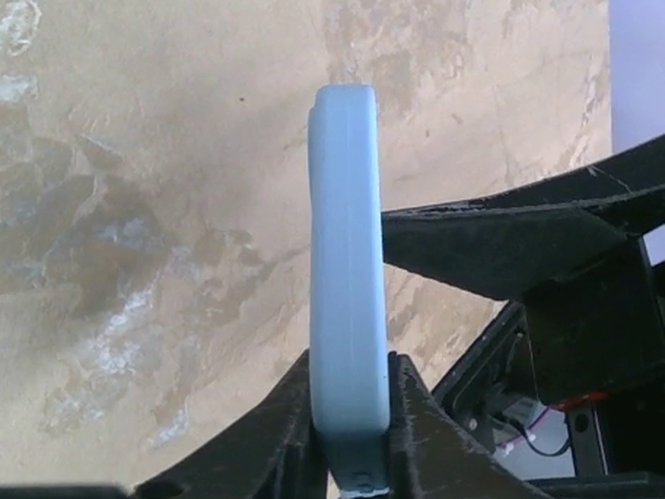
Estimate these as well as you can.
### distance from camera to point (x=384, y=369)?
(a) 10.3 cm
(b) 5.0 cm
a

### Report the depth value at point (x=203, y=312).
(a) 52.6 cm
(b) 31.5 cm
b

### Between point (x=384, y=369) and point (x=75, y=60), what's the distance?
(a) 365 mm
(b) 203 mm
b

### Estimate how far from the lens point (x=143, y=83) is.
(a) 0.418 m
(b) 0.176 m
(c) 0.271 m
c

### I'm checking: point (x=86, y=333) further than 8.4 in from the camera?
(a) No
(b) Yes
b

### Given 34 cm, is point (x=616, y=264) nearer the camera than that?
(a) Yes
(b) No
a

